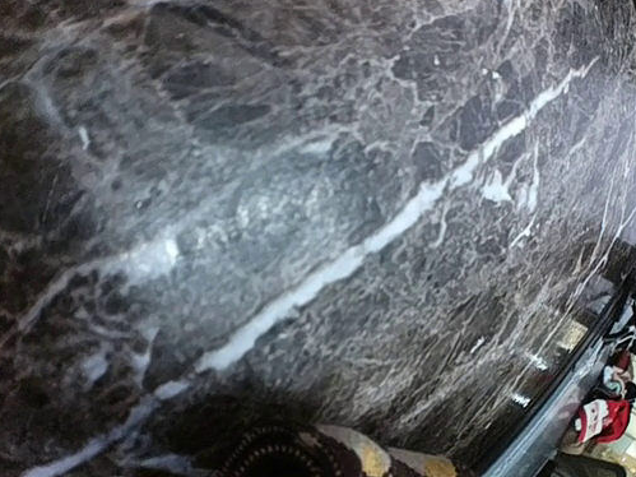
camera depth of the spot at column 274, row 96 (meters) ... 0.063
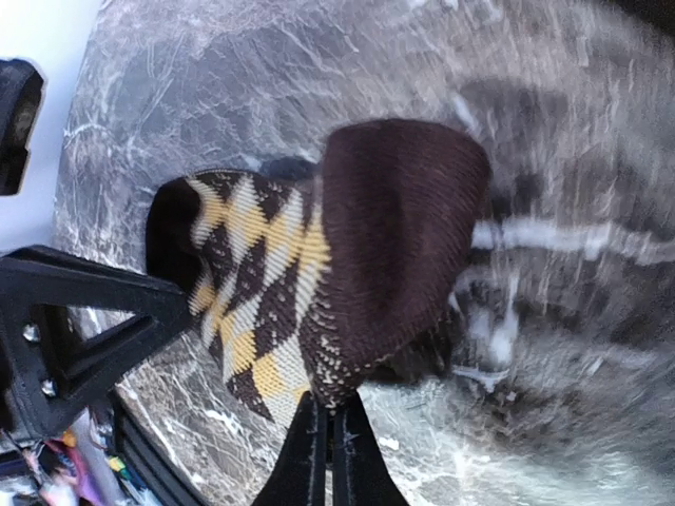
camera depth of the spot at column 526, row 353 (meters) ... 0.097
